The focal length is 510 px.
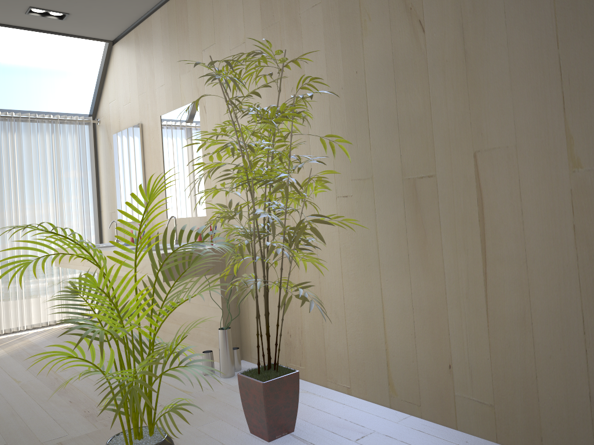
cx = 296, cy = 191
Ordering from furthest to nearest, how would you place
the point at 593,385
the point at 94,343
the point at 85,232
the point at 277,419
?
the point at 85,232, the point at 94,343, the point at 277,419, the point at 593,385

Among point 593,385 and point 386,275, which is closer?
point 593,385

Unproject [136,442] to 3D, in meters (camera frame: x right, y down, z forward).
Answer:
(-0.56, 0.88, 1.80)

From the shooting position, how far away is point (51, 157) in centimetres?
510

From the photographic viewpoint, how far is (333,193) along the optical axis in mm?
2718

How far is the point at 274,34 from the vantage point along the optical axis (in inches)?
121

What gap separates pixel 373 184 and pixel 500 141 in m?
0.68

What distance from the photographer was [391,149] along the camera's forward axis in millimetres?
2406

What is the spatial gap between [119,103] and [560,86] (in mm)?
4145

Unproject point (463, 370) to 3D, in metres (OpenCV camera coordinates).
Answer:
(0.70, 0.75, 2.15)

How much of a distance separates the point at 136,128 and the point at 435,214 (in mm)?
3217

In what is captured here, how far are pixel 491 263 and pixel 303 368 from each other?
1.39m

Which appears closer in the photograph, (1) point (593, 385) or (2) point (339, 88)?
(1) point (593, 385)

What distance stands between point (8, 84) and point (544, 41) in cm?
1509

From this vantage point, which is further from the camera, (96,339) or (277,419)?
(277,419)

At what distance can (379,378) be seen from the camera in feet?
8.25

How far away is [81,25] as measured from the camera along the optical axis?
180 inches

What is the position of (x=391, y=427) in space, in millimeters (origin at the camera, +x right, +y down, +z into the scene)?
(417, 1037, 2257)

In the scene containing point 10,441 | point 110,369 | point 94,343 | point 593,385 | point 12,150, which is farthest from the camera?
point 12,150

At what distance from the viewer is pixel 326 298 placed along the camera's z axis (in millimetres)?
2791

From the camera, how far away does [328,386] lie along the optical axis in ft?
9.20

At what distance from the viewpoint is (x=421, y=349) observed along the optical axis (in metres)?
2.31

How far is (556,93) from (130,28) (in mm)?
3941
